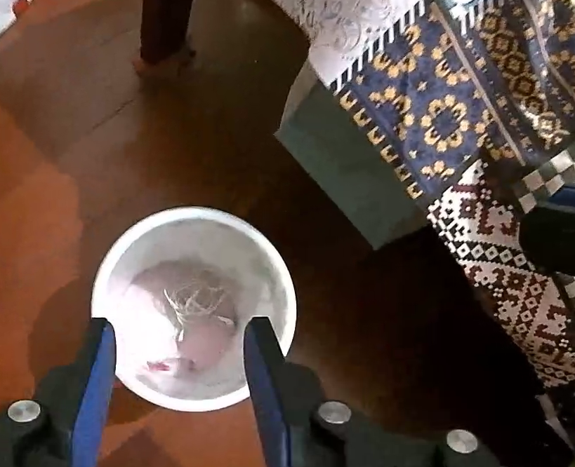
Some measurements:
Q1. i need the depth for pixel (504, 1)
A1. It's about 25.0 cm away.

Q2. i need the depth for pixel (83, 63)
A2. It's about 59.4 cm away.

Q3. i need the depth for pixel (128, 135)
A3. It's about 59.1 cm away.

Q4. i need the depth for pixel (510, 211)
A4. It's about 31.9 cm away.

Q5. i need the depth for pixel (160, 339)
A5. It's about 51.4 cm away.

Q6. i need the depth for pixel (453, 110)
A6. It's about 29.9 cm away.

